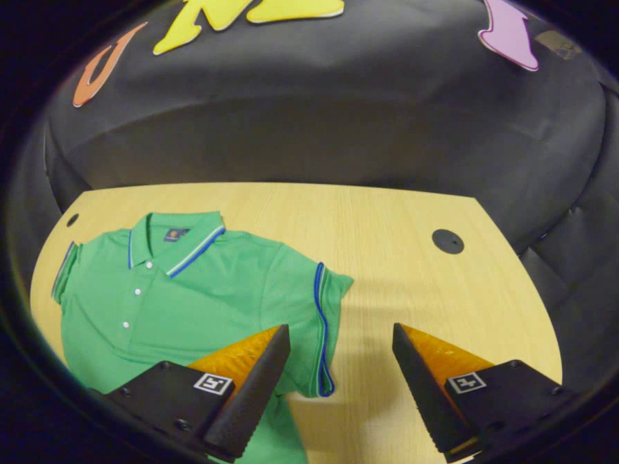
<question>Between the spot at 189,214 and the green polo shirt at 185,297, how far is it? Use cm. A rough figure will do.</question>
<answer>Roughly 16 cm in a straight line.</answer>
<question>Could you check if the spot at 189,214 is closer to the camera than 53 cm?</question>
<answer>Yes.</answer>
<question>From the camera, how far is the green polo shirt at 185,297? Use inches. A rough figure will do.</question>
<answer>8 in from the camera.</answer>
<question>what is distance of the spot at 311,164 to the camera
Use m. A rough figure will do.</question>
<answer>Around 0.38 m.</answer>
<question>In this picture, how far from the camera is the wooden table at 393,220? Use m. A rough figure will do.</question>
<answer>Somewhere near 0.33 m.</answer>
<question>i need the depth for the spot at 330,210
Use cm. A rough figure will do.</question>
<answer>About 35 cm from the camera.</answer>
